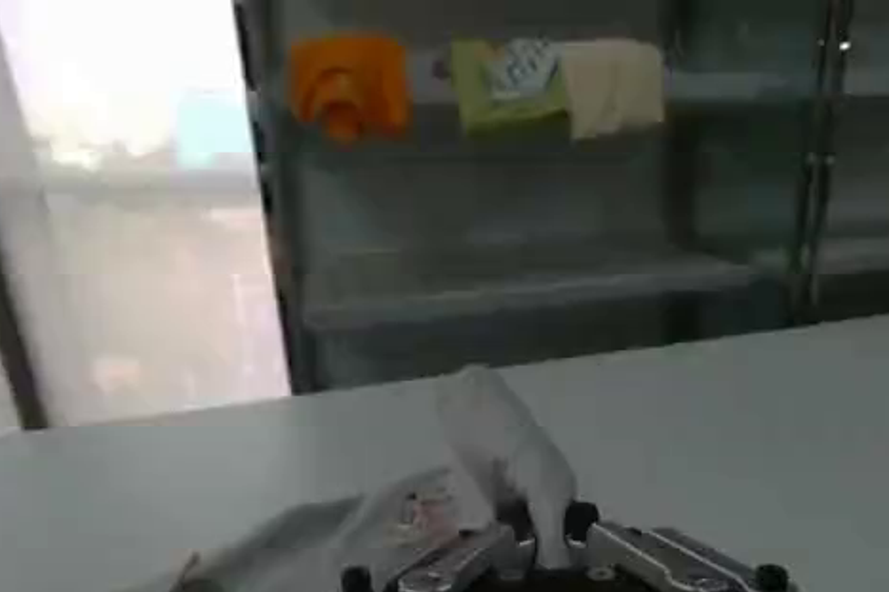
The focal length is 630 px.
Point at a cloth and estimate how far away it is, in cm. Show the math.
Position in the image: (612, 69)
Edge pixels: (608, 39), (619, 131)
Apparent size = sqrt((619 - 608)^2 + (131 - 39)^2) = 93 px
Actual size: about 15.8 cm
Depth = focal length * actual size / apparent size = 630 * 15.8 / 93 = 107.0 cm
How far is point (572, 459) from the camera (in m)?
0.45
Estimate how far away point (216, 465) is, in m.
0.45
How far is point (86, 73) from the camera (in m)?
1.39
